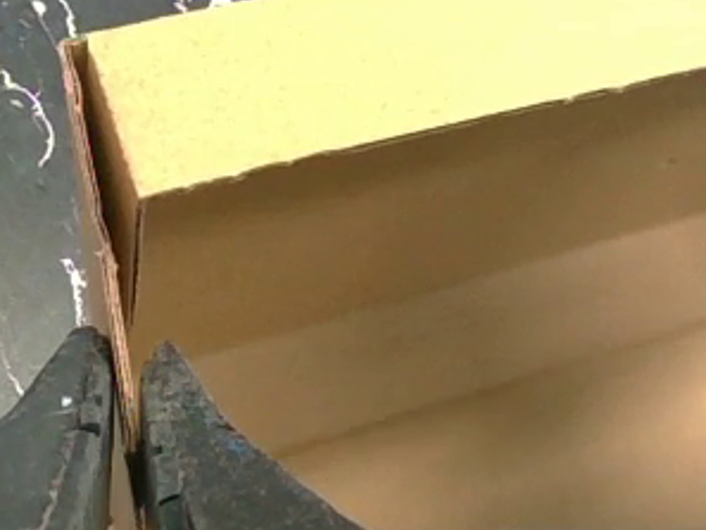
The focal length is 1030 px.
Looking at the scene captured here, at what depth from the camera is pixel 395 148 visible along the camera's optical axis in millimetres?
181

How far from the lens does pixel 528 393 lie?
302 mm

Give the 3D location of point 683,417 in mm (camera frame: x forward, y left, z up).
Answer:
(310, -89, -42)

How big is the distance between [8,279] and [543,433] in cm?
15.2

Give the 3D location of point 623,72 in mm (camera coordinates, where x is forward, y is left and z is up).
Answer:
(158, -38, 28)

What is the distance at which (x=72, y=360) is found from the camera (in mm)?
129

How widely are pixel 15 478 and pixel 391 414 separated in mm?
201

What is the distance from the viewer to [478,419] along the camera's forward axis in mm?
293

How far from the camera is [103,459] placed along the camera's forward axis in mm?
111

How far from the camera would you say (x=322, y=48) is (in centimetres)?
14.7

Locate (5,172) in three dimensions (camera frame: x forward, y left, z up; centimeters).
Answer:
(28.1, 9.9, 2.6)

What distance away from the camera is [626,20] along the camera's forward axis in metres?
0.162

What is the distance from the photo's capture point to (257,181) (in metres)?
0.162

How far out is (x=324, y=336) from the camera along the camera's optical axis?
0.257 metres
